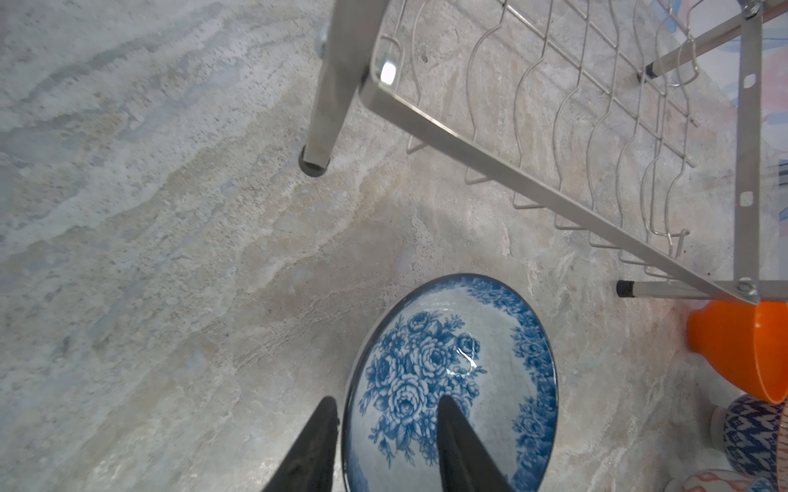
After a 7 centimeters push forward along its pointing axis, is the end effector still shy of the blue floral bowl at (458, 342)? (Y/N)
N

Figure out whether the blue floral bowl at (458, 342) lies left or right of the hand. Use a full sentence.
To center on the blue floral bowl at (458, 342), the arm must translate right.

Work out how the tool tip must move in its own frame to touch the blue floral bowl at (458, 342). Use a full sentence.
The fingertips will meet the blue floral bowl at (458, 342) after a gripper-frame move of 4.0 centimeters to the right, 2.8 centimeters down and 5.7 centimeters forward.

